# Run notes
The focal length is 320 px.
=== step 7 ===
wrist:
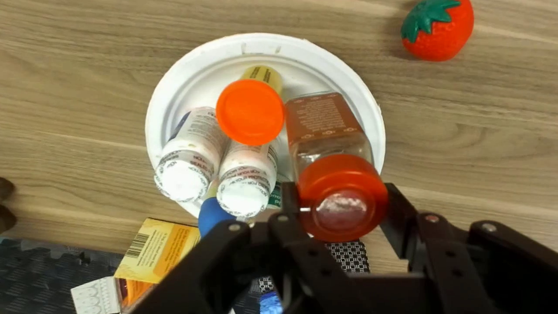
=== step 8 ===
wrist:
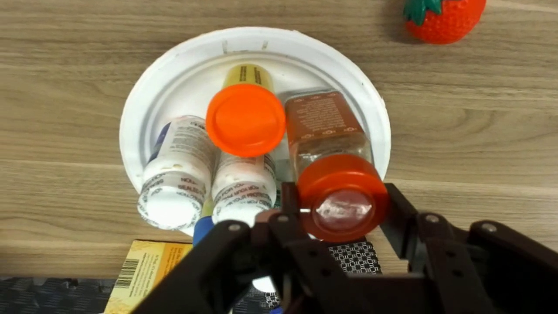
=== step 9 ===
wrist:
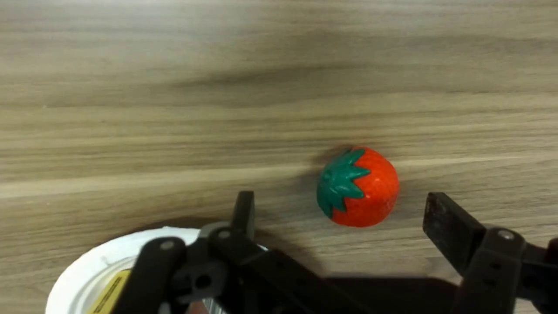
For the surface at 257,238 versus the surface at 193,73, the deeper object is the surface at 257,238.
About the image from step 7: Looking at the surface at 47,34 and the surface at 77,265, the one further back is the surface at 77,265.
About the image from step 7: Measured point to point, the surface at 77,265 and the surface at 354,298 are 68 cm apart.
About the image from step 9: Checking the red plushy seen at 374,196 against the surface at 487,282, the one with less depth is the surface at 487,282.
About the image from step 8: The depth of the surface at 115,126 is 26 cm.
